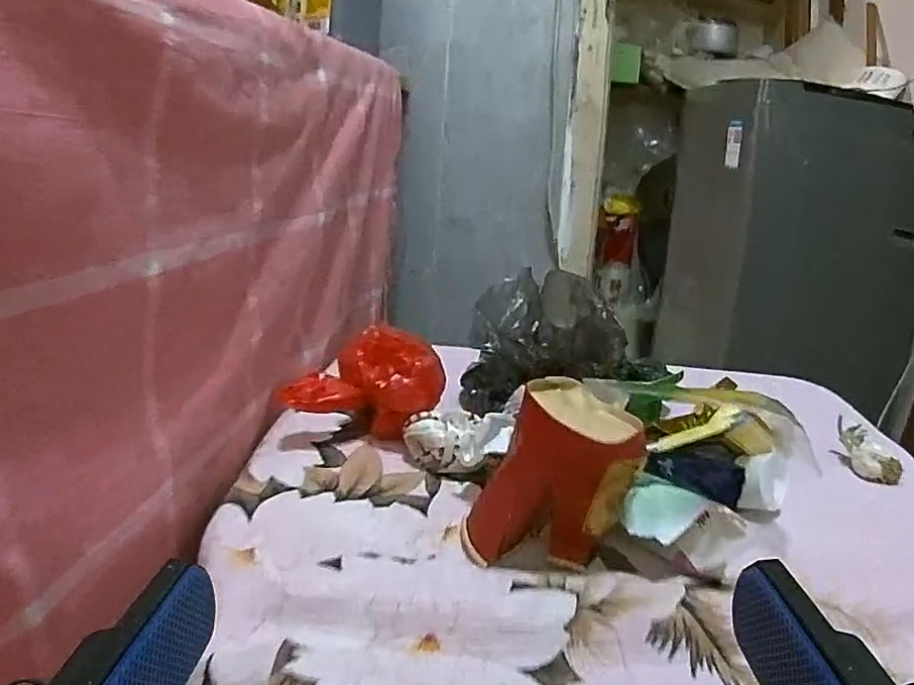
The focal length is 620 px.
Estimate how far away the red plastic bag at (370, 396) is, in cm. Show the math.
Physical size ≈ 5.9 cm
Opposite edges: (340, 353), (399, 437)
Apparent size = √((399 − 340)² + (437 − 353)²) = 103 px
Distance = focal length × physical size / apparent size = 620 × 5.9 / 103 = 35.5 cm
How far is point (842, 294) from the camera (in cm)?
109.4
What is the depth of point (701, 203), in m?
1.292
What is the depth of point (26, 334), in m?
0.163
